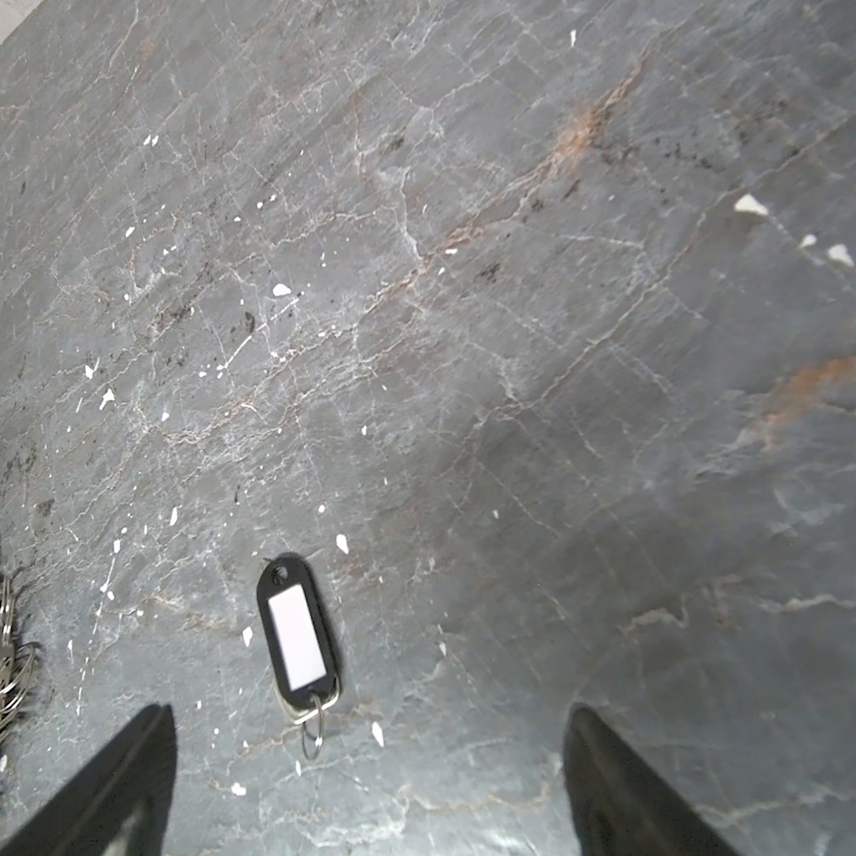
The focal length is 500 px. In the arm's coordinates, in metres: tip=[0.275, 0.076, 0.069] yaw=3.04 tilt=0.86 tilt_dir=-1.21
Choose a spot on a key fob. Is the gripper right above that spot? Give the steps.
Key fob: pixel (288, 603)
Going straight down, the gripper lands at: (469, 684)
Offset right in the picture ≈ -0.063 m
Offset up in the picture ≈ 0.021 m
Picture right, in the arm's axes = (cos(yaw), sin(yaw)) = (cos(3.04), sin(3.04)) = (-0.995, 0.101)
Picture up, in the arm's axes = (-sin(yaw), cos(yaw)) = (-0.101, -0.995)
Move = offset right · picture right + offset up · picture up = -0.063 · (-0.995, 0.101) + 0.021 · (-0.101, -0.995) = (0.061, -0.027) m
Target = tip + move = (0.275, 0.076) + (0.061, -0.027) = (0.336, 0.049) m
Distance to move = √(0.061² + (-0.027)²) = 0.067 m
Lined up (within 0.02 m)? 0.067 ≥ 0.02, so no
